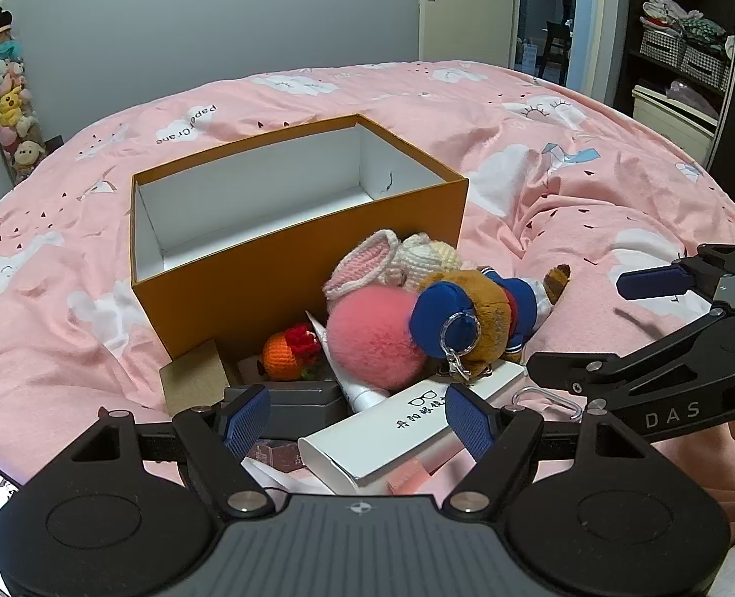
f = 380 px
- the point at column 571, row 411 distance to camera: 8.1 inches
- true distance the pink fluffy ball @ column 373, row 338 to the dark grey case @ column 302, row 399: 2.4 inches
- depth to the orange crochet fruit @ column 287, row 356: 11.5 inches
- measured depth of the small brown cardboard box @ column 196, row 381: 10.5 inches
